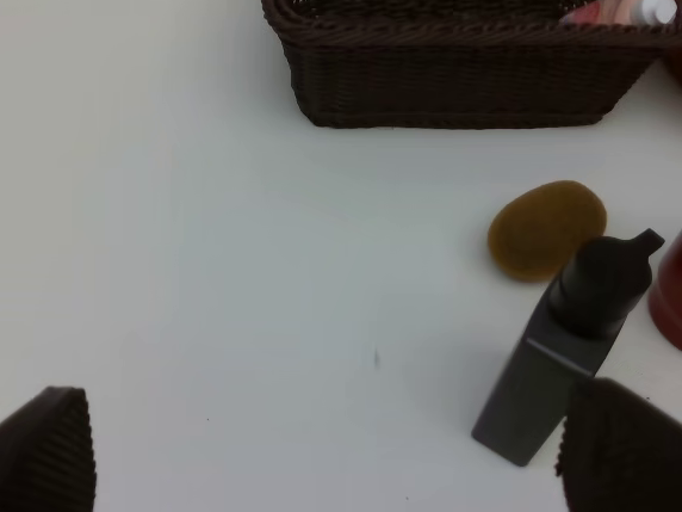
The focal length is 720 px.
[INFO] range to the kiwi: 48.0 centimeters
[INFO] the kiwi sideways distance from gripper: 15.8 centimeters to the right
